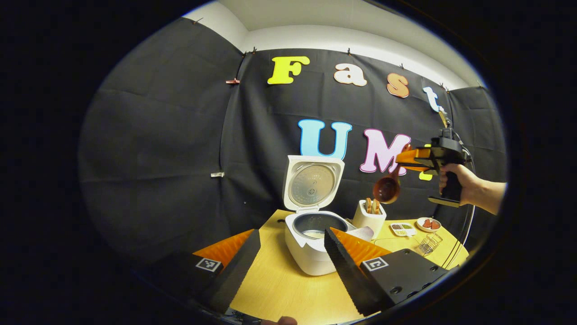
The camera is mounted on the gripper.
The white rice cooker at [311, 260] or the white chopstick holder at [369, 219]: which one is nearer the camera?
The white rice cooker
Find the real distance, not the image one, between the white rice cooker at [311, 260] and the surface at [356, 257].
Around 0.319 m
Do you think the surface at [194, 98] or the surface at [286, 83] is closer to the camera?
The surface at [194, 98]
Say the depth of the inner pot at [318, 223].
Around 0.578 m
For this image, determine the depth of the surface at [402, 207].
Around 0.766 m
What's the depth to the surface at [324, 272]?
Around 0.319 m
